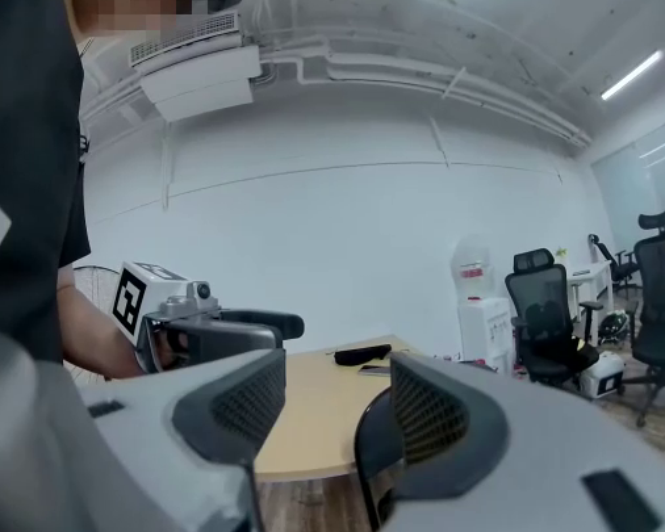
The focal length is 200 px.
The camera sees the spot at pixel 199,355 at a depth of 0.13m.
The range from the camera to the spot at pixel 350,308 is 1.45m.
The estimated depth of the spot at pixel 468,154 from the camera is 1.74m.
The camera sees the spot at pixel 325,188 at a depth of 1.53m.
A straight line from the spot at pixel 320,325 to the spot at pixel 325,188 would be 1.06m long.
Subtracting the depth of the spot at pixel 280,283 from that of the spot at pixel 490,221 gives 0.22m.
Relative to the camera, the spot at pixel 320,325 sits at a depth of 1.42m.
